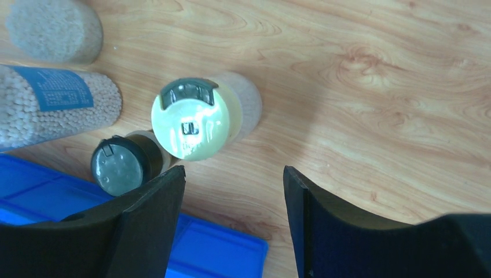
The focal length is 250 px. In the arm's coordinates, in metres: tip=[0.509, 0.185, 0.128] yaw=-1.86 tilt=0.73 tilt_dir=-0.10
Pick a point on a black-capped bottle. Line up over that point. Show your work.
Black-capped bottle: pixel (118, 165)
Going straight down, the gripper lands at: (254, 142)
Offset right in the picture ≈ -0.072 m
Offset up in the picture ≈ 0.001 m
Picture right, in the arm's axes = (cos(yaw), sin(yaw)) = (cos(-1.86), sin(-1.86)) = (-0.285, -0.958)
Picture up, in the arm's axes = (-sin(yaw), cos(yaw)) = (0.958, -0.285)
Move = offset right × picture right + offset up × picture up = -0.072 × (-0.285, -0.958) + 0.001 × (0.958, -0.285) = (0.021, 0.069) m
Target = tip + move = (0.509, 0.185) + (0.021, 0.069) = (0.530, 0.254) m
Length of the move = √(0.021² + 0.069²) = 0.072 m
Lined up before the move (within 0.02 m)? 0.072 ≥ 0.02, so no
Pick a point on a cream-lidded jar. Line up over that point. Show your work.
Cream-lidded jar: pixel (194, 118)
Going straight down, the gripper lands at: (254, 142)
Offset right in the picture ≈ -0.019 m
Offset up in the picture ≈ 0.031 m
Picture right, in the arm's axes = (cos(yaw), sin(yaw)) = (cos(-1.86), sin(-1.86)) = (-0.285, -0.958)
Picture up, in the arm's axes = (-sin(yaw), cos(yaw)) = (0.958, -0.285)
Move = offset right × picture right + offset up × picture up = -0.019 × (-0.285, -0.958) + 0.031 × (0.958, -0.285) = (0.035, 0.009) m
Target = tip + move = (0.509, 0.185) + (0.035, 0.009) = (0.544, 0.194) m
Length of the move = √(0.035² + 0.009²) = 0.036 m
Lined up before the move (within 0.02 m)? 0.036 ≥ 0.02, so no
